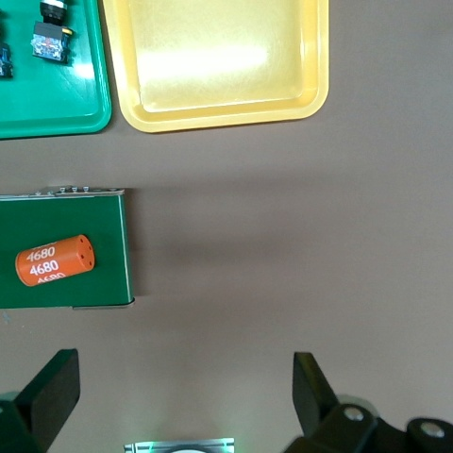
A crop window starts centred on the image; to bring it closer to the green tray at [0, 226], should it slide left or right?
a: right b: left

b: left

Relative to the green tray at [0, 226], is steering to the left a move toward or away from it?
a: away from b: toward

b: toward

